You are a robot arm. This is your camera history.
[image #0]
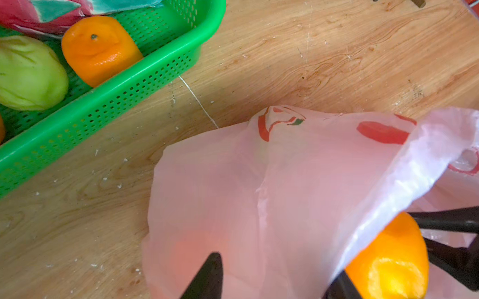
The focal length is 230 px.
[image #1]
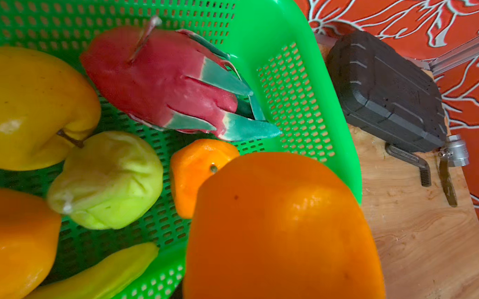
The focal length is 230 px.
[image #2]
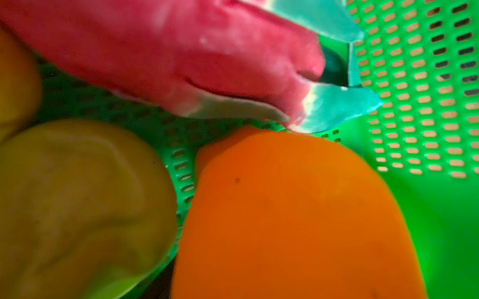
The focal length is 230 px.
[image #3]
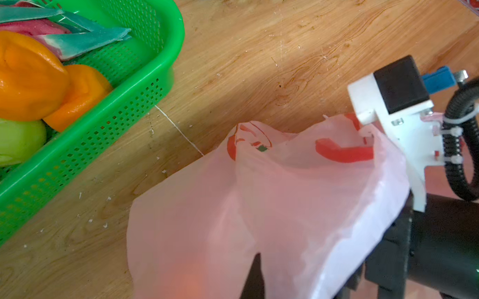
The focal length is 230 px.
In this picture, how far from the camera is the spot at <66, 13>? 29.8 cm
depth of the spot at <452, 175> 13.6 cm
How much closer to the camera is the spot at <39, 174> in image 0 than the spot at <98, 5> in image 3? 7.7 cm
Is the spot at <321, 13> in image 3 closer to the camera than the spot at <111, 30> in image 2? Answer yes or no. no
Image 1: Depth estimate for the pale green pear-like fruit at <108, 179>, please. 16.0 cm
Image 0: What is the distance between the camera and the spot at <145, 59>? 21.8 cm
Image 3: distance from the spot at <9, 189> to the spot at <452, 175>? 31.8 cm
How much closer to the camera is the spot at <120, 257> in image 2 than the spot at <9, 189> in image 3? 11.8 cm
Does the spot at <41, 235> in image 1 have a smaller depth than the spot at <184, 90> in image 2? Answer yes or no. no
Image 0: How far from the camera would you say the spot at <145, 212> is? 28.1 cm
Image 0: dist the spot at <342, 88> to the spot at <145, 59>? 26.6 cm
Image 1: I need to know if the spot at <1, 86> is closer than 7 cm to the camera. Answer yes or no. no
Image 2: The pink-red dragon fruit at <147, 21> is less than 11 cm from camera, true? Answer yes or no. yes
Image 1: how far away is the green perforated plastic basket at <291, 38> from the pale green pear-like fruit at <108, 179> 21.7 cm
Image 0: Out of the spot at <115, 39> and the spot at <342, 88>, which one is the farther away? the spot at <342, 88>
